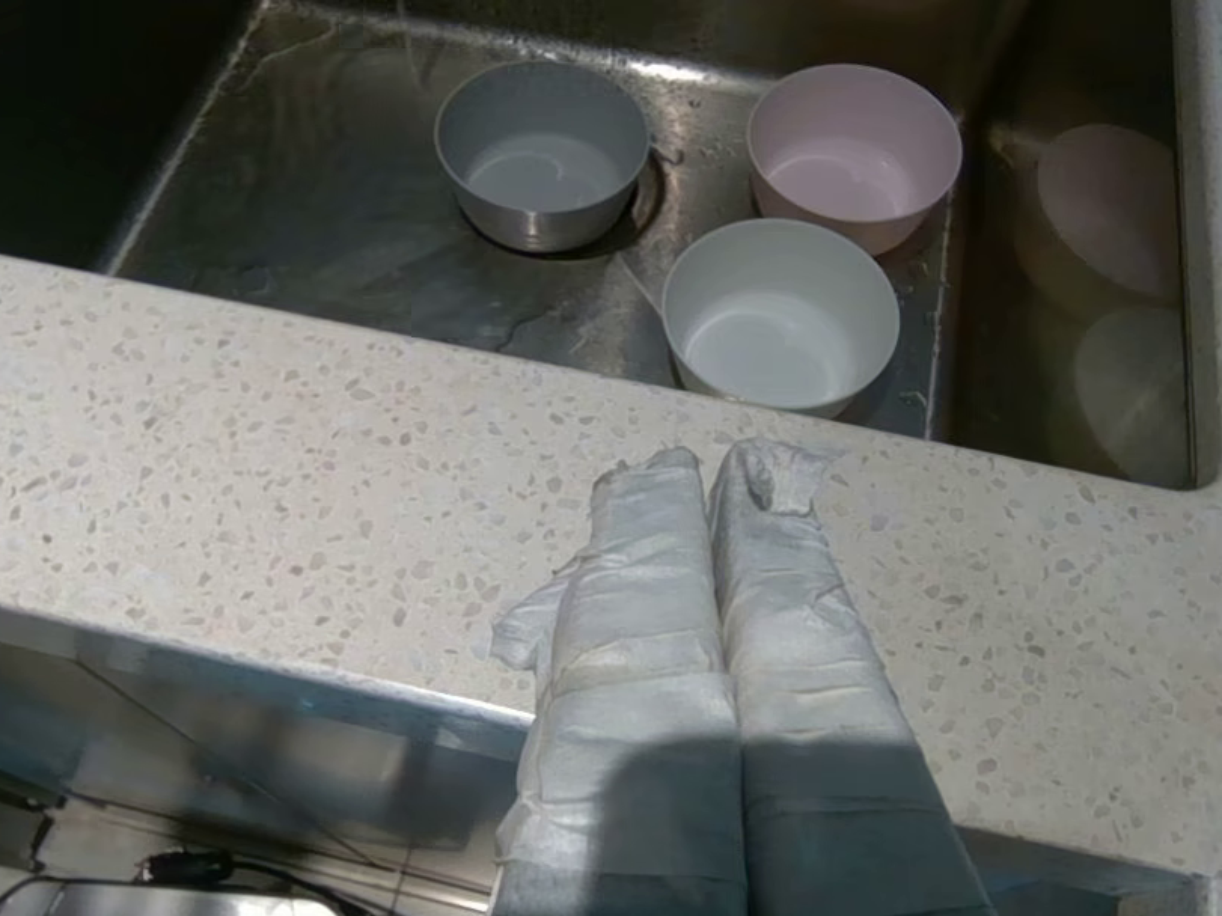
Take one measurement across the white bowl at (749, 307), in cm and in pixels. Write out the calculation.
Physical size ≈ 12.9 cm
Opposite edges: (661, 290), (899, 337)
Size in the image = √((899 − 661)² + (337 − 290)²) = 243 px
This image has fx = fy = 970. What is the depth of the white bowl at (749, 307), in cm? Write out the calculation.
Distance from the camera = focal length × physical size ÷ size in the image = 970 × 12.9 ÷ 243 = 51.5 cm
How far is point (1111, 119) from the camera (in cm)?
38.4
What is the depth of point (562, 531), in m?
0.24
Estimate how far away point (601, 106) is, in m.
0.61
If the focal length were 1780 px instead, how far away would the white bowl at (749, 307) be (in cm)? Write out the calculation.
Distance from the camera = focal length × physical size ÷ size in the image = 1780 × 12.9 ÷ 243 = 94.5 cm
